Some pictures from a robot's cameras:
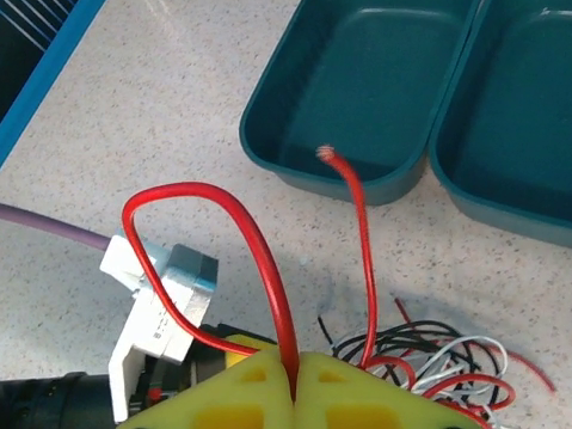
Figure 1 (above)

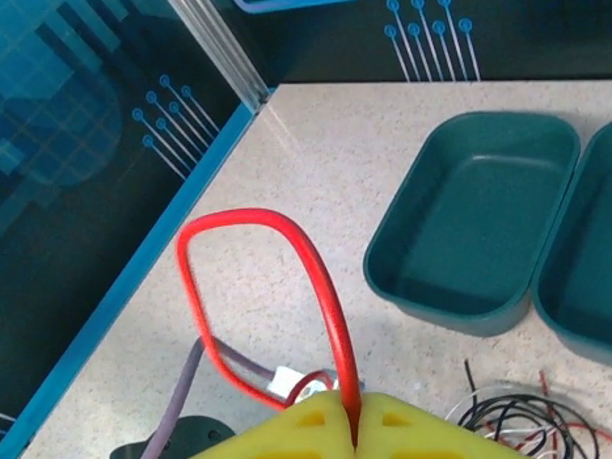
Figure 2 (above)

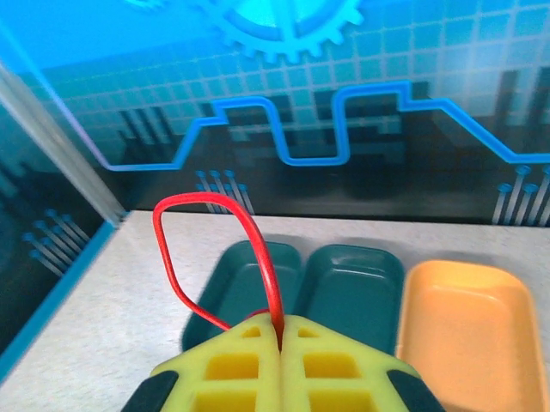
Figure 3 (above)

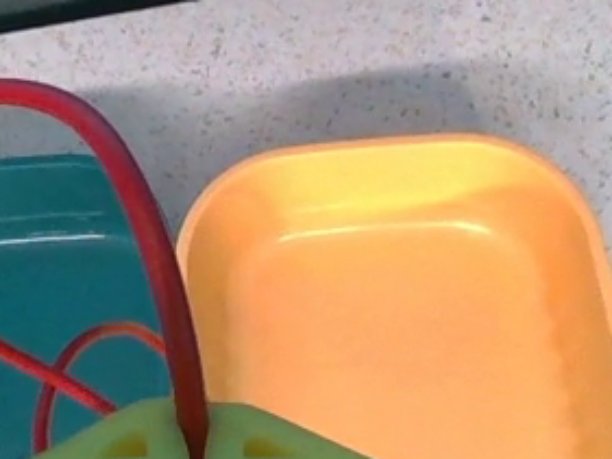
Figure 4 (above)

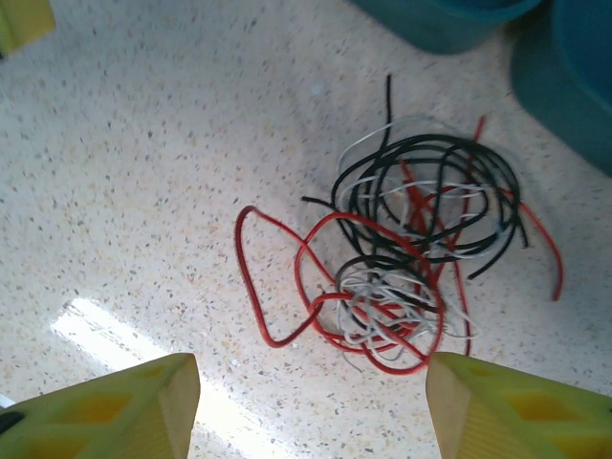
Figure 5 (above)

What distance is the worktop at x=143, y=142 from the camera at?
0.250 metres
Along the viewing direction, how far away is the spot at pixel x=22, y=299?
0.240 metres
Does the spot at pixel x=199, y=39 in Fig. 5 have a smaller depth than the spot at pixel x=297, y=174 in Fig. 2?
yes
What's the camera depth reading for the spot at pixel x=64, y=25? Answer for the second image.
0.709 metres
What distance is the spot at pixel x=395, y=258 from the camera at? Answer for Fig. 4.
0.403 metres
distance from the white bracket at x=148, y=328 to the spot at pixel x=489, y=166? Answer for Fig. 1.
0.304 metres
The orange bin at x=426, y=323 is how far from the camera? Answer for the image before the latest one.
0.393 metres
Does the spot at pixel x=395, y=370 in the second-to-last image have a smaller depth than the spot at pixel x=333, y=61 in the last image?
no
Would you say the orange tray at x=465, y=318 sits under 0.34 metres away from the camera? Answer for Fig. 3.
no
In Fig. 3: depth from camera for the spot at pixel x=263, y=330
0.081 metres
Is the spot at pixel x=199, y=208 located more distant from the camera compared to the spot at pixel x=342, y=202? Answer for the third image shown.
yes
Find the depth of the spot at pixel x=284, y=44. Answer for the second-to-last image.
0.456 metres
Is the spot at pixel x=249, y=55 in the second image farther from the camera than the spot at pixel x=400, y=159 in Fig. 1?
yes
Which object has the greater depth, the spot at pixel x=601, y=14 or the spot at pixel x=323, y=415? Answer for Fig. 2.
the spot at pixel x=601, y=14
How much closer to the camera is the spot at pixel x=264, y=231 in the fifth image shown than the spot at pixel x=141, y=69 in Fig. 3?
0.351 metres
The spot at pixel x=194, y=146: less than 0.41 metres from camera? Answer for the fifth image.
yes
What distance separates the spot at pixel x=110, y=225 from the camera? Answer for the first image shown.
0.507 metres
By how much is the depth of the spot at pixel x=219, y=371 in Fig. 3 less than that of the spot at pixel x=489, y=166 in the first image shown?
0.312 metres
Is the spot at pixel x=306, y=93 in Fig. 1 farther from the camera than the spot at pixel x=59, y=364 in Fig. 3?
no
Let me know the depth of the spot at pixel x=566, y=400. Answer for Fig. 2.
0.408 metres
